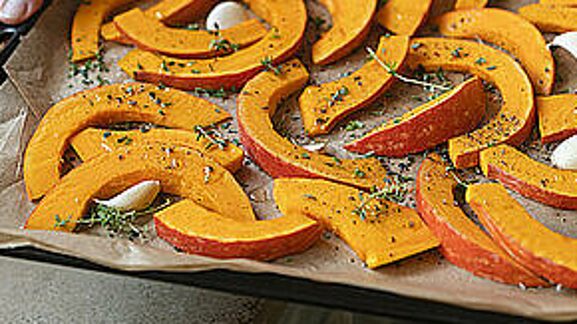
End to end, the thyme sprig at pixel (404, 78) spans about 2 inches.
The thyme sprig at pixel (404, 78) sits 42 inches from the camera.
